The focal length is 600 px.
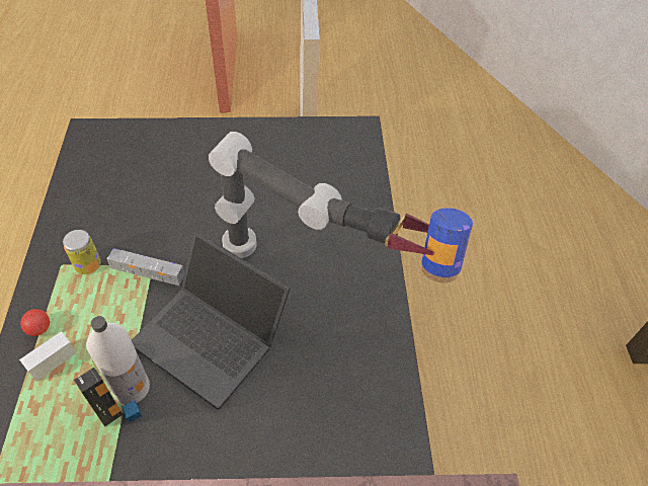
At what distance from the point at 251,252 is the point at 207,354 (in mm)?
339

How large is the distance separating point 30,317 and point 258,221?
26.40 inches

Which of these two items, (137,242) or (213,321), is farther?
(137,242)

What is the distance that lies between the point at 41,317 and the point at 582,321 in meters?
1.951

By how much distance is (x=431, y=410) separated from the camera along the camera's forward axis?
2.132 meters

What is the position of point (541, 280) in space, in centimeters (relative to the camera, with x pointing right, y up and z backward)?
(89.1, -15.6, -249.7)

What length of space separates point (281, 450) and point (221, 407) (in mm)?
177

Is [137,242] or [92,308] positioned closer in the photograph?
[92,308]

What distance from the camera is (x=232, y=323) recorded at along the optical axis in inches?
60.92

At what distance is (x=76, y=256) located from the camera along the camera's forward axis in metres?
1.564

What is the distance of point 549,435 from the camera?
2.094 metres

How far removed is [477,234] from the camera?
2.637 m

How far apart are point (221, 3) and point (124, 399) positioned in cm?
195.8

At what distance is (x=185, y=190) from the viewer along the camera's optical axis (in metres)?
1.846

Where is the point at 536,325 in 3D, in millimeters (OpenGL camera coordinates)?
(825, -322, -2364)

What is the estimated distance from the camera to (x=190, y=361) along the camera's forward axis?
4.841 ft

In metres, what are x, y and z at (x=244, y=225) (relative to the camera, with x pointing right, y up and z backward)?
(-0.217, 0.048, -1.623)

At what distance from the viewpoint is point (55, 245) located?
1.697m

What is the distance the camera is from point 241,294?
4.930 feet

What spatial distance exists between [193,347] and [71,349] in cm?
30.2
